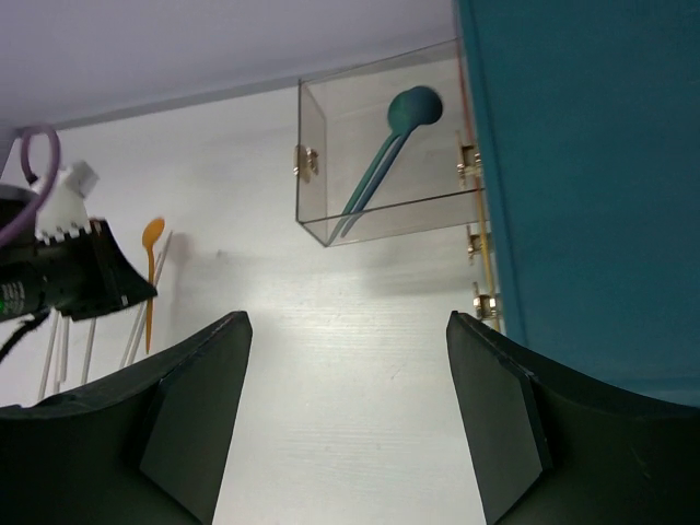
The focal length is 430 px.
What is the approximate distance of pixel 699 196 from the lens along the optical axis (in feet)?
0.659

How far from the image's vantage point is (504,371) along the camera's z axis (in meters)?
0.092

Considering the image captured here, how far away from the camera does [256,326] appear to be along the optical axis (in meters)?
0.508

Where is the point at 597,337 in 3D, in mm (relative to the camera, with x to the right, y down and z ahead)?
(113, 34, 192)

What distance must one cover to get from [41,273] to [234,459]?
26.4 cm

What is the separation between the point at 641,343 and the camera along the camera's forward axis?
187mm

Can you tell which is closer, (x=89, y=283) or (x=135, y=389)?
(x=135, y=389)

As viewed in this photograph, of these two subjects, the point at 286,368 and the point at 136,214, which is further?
the point at 136,214

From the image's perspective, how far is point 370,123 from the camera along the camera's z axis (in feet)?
1.846

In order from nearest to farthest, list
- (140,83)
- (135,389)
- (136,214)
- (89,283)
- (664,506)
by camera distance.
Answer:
(664,506) < (135,389) < (89,283) < (136,214) < (140,83)

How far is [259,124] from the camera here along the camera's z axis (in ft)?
2.032

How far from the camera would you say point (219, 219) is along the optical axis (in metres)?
0.580

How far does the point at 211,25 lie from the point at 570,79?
0.498 meters

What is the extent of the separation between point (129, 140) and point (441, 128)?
19.46 inches

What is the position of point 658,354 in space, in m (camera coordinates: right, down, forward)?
(0.135, 0.041, 0.183)

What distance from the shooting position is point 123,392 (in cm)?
7.9

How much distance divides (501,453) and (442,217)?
0.299 m

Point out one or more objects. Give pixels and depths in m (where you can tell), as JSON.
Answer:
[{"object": "teal spoon", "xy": [415, 107], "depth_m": 0.420}, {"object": "clear container", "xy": [328, 153]}]
